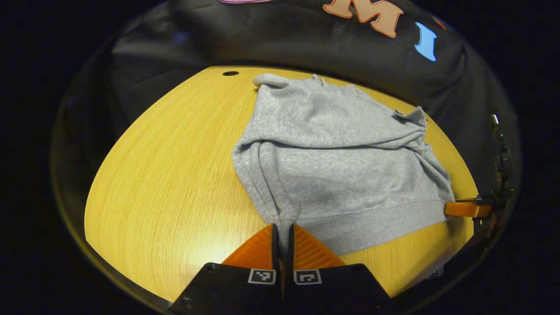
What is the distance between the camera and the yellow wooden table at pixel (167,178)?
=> 16.4cm
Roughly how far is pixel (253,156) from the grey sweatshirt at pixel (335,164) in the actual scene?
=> 10.5cm
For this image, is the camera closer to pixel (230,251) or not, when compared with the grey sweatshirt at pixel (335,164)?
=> yes
